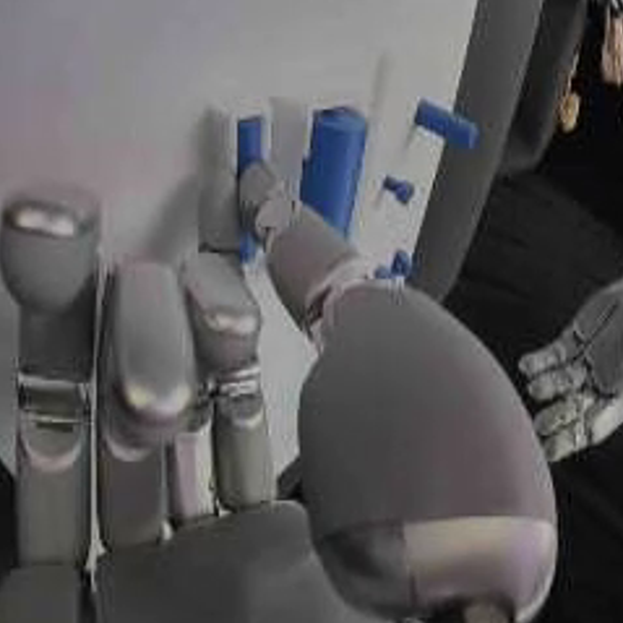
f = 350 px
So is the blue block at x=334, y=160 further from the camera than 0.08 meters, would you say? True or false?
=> true
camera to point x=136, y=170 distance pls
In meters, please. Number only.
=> 0.103
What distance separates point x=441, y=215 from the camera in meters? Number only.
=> 0.442
